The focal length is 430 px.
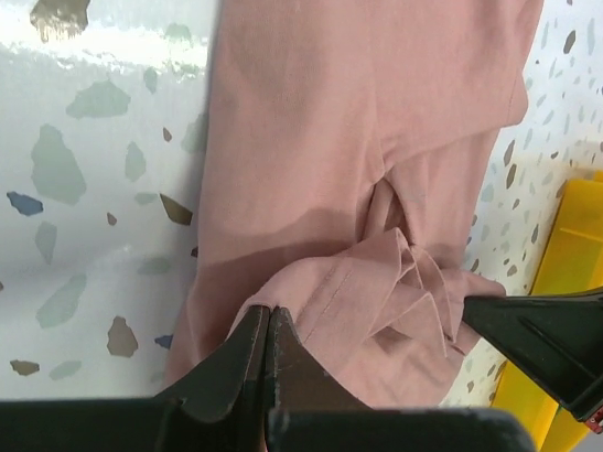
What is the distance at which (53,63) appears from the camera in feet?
0.441

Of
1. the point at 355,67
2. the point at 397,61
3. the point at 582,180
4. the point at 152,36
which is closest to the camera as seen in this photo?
the point at 152,36

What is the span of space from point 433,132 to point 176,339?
6.95 inches

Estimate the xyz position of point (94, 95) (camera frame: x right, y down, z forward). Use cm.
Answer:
(-7.0, -4.4, 14.4)

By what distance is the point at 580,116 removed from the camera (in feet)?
1.323

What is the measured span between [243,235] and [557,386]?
0.677 feet

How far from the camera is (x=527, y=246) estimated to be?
1.376 ft

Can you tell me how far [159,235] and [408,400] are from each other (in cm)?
19.1

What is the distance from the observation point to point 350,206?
21.5 centimetres

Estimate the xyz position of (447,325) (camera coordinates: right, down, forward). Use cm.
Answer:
(8.5, 5.9, 25.1)

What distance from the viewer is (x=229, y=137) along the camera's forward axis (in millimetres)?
170

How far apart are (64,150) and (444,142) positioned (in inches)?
7.87

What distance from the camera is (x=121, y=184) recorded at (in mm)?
159

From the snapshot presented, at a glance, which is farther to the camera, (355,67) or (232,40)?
(355,67)

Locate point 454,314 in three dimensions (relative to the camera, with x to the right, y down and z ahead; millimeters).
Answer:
(94, 55, 263)

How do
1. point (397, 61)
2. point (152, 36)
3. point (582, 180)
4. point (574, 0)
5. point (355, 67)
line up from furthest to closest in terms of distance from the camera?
point (582, 180), point (574, 0), point (397, 61), point (355, 67), point (152, 36)

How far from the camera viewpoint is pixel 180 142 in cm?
16.8

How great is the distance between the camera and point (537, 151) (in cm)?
37.0

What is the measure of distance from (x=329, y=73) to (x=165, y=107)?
71mm

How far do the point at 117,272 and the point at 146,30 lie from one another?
9.0cm

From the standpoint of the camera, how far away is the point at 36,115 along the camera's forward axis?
13.6 centimetres

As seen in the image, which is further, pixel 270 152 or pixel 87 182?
pixel 270 152

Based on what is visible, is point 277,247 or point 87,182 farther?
point 277,247
